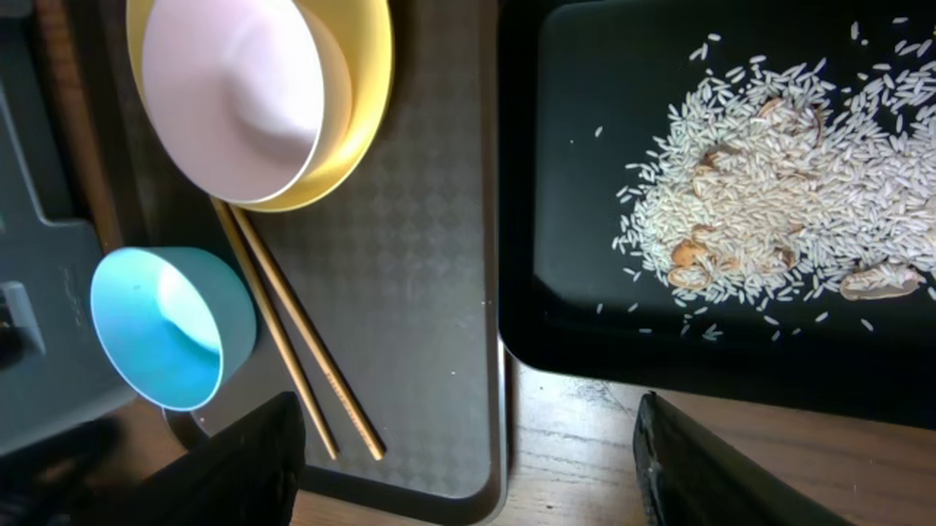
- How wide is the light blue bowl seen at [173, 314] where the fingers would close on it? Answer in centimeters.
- Best guess: 11.7 centimeters.
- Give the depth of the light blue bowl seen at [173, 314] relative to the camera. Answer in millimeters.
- About 377 millimeters from the camera.
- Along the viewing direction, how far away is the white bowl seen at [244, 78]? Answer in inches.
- 11.5 inches.
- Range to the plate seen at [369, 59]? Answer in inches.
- About 10.0 inches from the camera.
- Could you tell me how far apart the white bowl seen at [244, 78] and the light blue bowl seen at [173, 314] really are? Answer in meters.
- Straight line: 0.203 meters.
